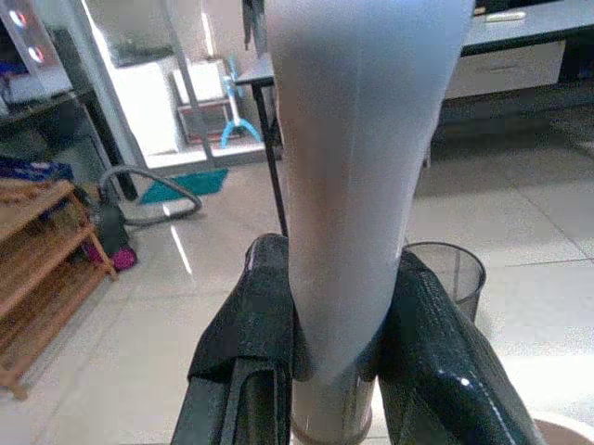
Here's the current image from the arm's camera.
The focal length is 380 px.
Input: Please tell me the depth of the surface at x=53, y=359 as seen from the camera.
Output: about 1.134 m
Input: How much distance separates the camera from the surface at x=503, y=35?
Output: about 1.027 m
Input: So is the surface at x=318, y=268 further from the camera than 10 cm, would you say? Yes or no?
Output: no
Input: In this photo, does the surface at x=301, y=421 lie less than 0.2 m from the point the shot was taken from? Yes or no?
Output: yes
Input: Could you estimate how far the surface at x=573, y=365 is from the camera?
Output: about 0.860 m
